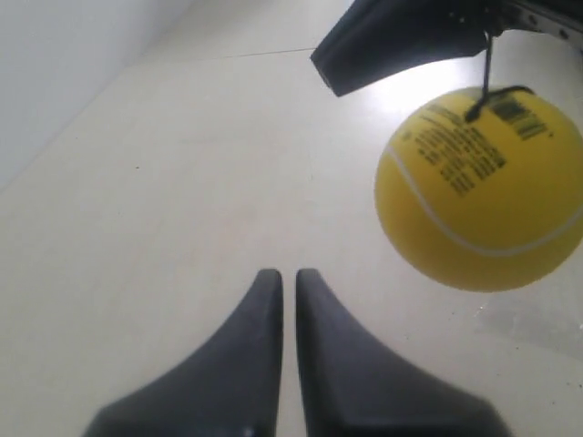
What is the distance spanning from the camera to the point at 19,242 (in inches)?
18.07

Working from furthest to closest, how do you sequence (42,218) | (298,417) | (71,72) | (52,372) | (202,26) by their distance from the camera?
(202,26) → (71,72) → (42,218) → (52,372) → (298,417)

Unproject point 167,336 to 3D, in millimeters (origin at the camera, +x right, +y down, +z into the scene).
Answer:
(-92, 104, 340)

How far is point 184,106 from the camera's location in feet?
2.001

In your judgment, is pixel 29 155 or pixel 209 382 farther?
pixel 29 155

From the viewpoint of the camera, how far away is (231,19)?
82.6cm

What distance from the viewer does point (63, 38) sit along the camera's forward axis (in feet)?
2.049

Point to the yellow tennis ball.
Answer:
(483, 188)

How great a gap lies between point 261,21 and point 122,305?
1.928 ft

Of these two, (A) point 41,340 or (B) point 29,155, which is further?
(B) point 29,155

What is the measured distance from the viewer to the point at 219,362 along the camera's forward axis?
71mm

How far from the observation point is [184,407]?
5.6 centimetres

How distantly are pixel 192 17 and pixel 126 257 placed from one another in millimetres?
618

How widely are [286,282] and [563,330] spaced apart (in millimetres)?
189

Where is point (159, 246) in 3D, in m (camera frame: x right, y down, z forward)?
(-0.120, 0.044, 0.414)

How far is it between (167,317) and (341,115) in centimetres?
29.7

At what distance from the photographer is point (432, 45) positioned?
18.8 cm

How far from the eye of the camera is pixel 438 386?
0.204ft
